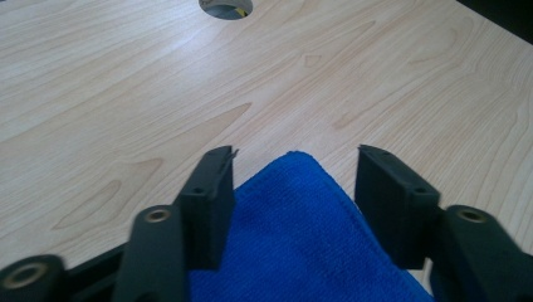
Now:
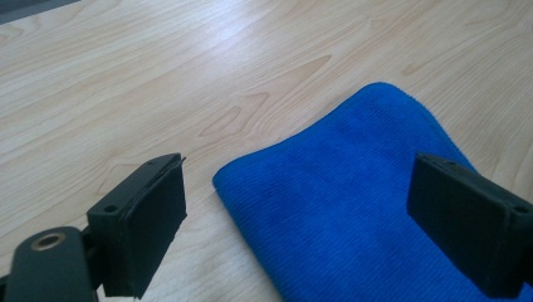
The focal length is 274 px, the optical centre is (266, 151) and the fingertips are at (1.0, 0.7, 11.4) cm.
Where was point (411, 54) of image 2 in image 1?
[347, 101]
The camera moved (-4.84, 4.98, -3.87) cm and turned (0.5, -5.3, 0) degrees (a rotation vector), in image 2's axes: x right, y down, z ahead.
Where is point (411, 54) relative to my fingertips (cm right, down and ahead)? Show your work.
Same point in image 1: (347, 101)
Lens distortion: small
With the camera's turn undone = (347, 101) rotated by (-0.5, 5.3, 0) degrees = (375, 102)
Disparity in y = 102 - 54 = 48 px
Pixels from centre = 102 - 151 = -49 px
Depth = (focal length * move down - pixels from centre * move ahead) / disparity = (274 * 4.98 - (-49) * (-3.87)) / 48 = (1364.52 - 189.63) / 48 = 1174.89 / 48 = 24.5 cm
Right of the camera = (x - centre x) * depth / focal length = (411 - 266) * 24.5 / 274 = 13.0 cm
Down from the camera = (y - centre y) * depth / focal length = (54 - 151) * 24.5 / 274 = -8.7 cm
From the fingertips = (right, down, depth) - fingertips = (13.0, -8.7, 24.5) - (1.0, 0.7, 11.4) = (12.0, -9.4, 13.1) cm
Between the fingers? no
